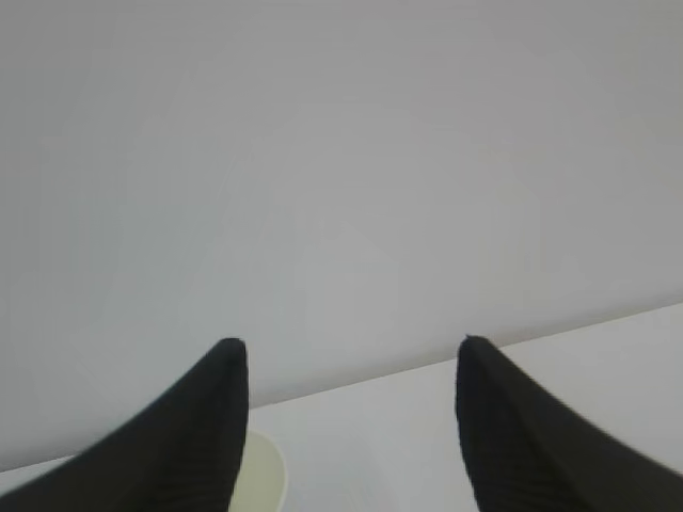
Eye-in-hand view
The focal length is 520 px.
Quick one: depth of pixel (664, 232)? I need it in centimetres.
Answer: 54.7 centimetres
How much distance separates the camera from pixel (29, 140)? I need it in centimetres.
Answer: 34.9 centimetres
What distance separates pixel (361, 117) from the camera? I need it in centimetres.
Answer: 40.1 centimetres
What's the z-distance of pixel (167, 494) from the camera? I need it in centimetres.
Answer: 7.0 centimetres
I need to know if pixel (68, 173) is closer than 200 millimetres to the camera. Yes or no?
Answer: No
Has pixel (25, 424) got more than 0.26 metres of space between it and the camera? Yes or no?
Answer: Yes
